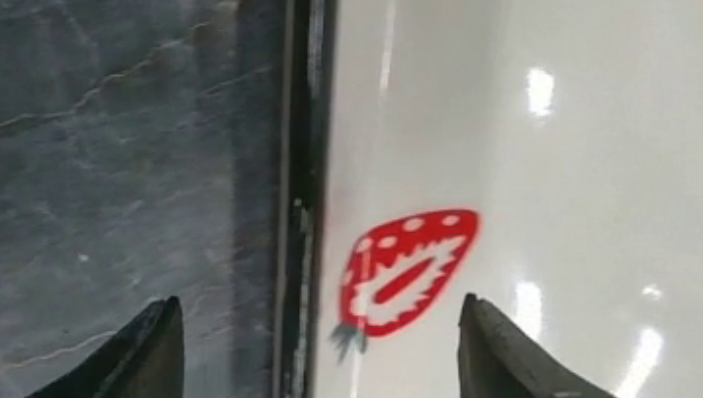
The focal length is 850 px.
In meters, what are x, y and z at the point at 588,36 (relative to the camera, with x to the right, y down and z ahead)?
(0.051, -0.035, 0.183)

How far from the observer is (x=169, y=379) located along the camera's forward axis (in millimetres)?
132

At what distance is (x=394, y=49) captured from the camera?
0.17 m

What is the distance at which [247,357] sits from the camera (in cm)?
19.2

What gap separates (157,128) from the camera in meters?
0.16

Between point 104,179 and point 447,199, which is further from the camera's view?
point 447,199

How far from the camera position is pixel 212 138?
0.16 m

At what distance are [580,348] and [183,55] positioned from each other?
0.450ft

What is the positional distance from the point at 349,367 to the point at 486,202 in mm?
50

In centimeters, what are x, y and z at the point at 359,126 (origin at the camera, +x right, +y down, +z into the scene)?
(0.1, -1.4, 17.0)

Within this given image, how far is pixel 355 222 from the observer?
18.1cm

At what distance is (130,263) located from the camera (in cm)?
17.0

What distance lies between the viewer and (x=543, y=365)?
0.11 meters

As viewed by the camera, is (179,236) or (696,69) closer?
(179,236)

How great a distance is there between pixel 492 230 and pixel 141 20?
3.68 inches

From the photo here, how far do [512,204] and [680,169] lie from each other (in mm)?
48

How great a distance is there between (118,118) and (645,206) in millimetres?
131

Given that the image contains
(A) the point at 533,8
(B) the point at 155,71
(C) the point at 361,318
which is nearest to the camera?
(B) the point at 155,71

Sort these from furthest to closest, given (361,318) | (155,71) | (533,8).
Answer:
(361,318)
(533,8)
(155,71)

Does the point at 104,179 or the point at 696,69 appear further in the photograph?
the point at 696,69

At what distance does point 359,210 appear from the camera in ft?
0.59

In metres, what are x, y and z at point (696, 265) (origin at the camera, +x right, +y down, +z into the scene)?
(0.094, 0.018, 0.233)

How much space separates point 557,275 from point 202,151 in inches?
3.87
